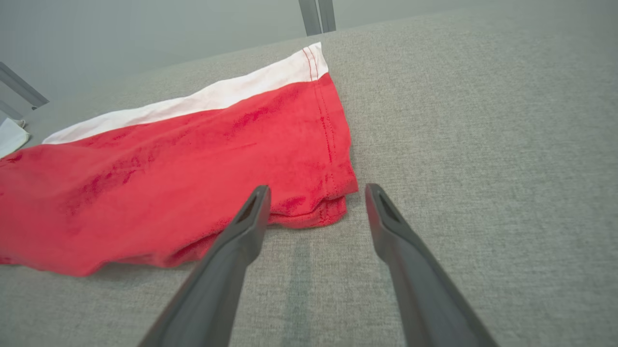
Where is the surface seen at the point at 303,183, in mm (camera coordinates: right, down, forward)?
(-3, 7, 151)

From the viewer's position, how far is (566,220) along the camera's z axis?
0.119m

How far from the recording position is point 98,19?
0.584 metres

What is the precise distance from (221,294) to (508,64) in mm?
263

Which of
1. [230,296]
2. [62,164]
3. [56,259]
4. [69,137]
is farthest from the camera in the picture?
[69,137]

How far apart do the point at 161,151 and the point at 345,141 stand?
0.143 metres

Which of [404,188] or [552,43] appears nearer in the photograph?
[404,188]

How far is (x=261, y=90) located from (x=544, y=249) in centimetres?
22.0

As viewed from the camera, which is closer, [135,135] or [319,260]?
[319,260]

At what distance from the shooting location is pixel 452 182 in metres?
0.144

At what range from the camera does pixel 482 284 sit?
0.369ft

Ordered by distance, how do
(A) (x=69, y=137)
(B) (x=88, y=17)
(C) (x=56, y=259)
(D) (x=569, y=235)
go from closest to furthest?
(D) (x=569, y=235), (C) (x=56, y=259), (A) (x=69, y=137), (B) (x=88, y=17)

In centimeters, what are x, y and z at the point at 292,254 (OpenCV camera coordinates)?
(-1.0, 4.8, 13.9)

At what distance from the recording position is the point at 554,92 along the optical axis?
0.547 feet

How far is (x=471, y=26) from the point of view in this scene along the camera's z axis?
0.799 feet

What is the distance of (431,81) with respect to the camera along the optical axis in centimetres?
20.0

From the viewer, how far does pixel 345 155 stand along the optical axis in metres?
0.151

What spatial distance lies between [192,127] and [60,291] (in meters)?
0.154

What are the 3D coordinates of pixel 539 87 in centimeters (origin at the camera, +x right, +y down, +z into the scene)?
(17.3, -6.4, 17.2)

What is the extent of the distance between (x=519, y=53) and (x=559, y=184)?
13.8cm

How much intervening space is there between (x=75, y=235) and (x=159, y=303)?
80 millimetres

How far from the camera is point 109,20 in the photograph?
1.927ft
